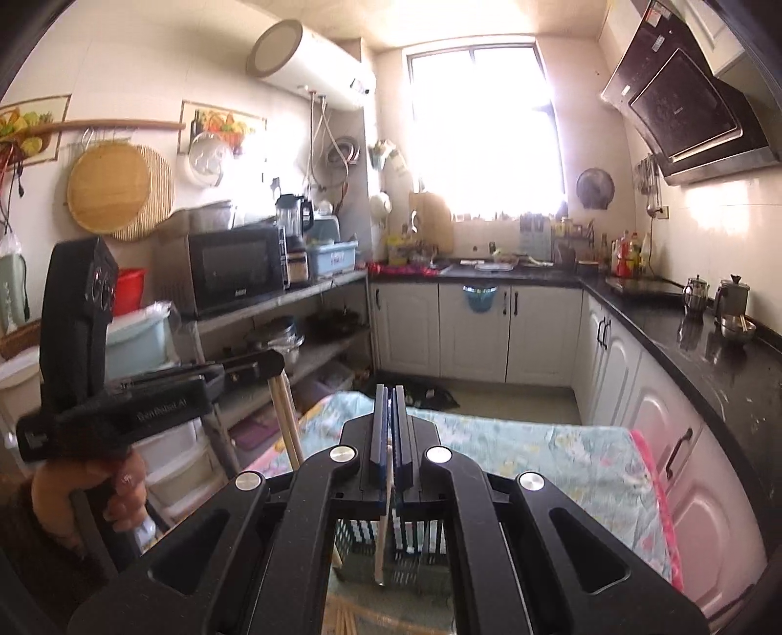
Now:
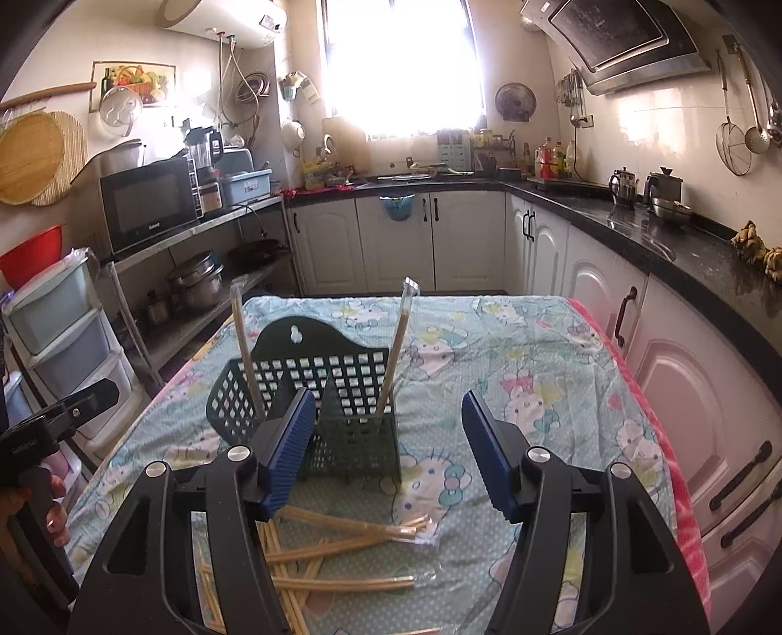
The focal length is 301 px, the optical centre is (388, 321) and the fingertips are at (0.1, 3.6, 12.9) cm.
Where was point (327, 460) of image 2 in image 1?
[405, 576]
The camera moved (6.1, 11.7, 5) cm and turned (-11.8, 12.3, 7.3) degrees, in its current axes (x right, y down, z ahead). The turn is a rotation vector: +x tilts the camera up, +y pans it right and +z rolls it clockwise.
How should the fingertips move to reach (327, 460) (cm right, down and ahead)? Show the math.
In image 1: (405, 576)
Lens distortion: too large to triangulate
Depth ≈ 26.9 cm
Right of the camera ≈ -6.0 cm
Down from the camera ≈ 13.8 cm
Offset = (right, down, depth) − fingertips = (-6.0, 13.8, 26.9) − (0.1, 3.6, 12.9) = (-6.1, 10.2, 14.0) cm
Would closing now pinch that exact spot? no
